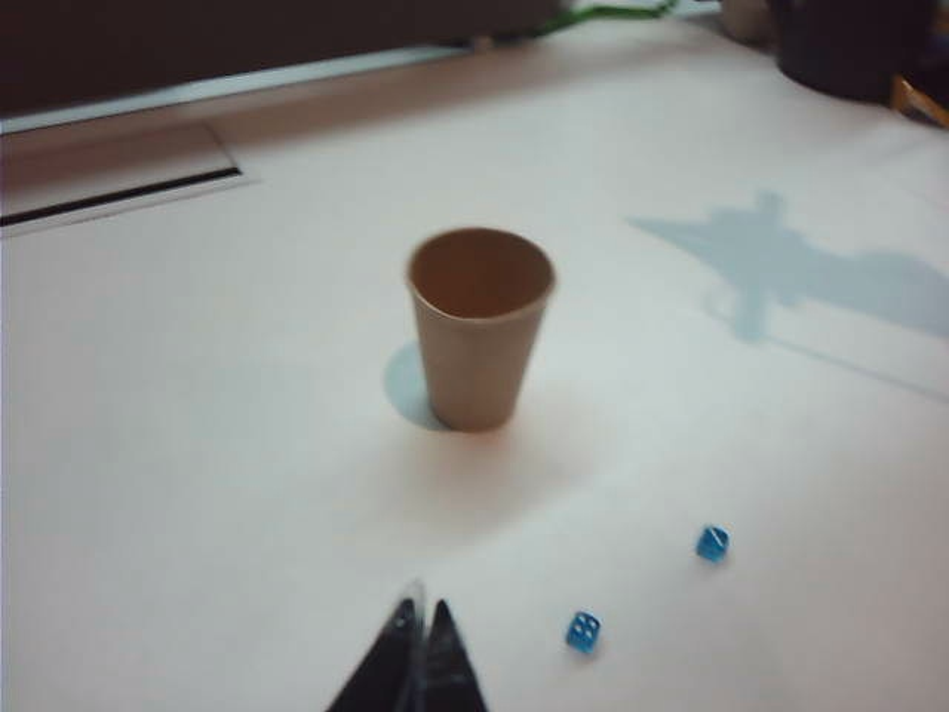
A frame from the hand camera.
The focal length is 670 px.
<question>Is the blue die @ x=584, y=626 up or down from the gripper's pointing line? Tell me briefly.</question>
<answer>It's down.</answer>
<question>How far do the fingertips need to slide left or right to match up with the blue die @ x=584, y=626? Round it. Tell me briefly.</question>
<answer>It's 5cm right.</answer>
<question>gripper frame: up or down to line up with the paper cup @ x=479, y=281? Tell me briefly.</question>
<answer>Move the gripper down.</answer>
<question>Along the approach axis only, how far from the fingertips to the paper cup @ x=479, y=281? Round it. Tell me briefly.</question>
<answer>Roughly 27cm ahead of the tips.</answer>
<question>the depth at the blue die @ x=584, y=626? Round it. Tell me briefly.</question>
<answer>Maybe 29cm.</answer>
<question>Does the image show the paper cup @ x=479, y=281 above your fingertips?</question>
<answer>Yes.</answer>
